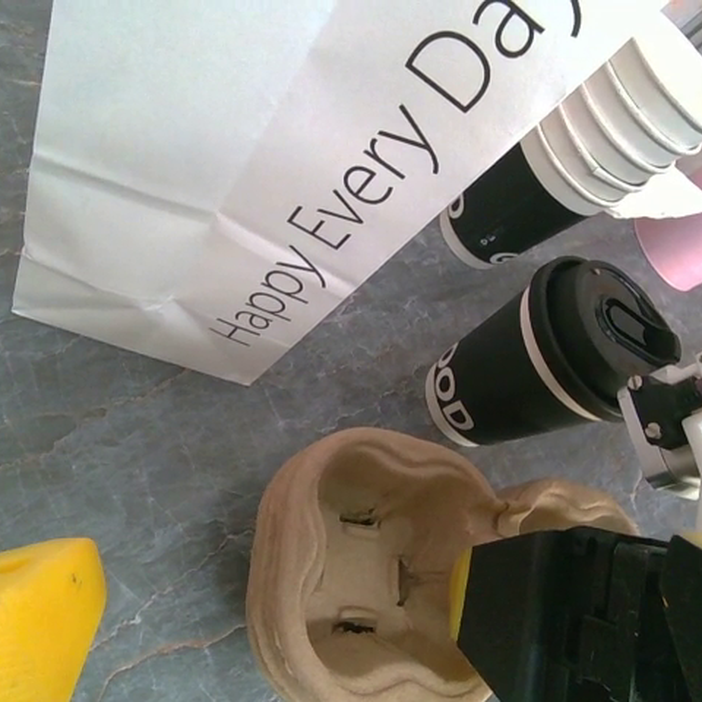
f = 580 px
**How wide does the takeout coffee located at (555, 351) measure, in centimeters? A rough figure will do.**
7 cm

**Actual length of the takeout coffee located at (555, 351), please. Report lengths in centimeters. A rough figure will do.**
13 cm

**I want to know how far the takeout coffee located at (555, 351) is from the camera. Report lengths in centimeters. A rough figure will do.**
26 cm

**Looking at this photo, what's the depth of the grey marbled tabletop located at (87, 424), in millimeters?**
245 mm

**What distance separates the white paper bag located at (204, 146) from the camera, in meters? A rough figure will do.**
0.16 m

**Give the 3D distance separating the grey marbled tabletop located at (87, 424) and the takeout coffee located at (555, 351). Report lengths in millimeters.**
209 mm

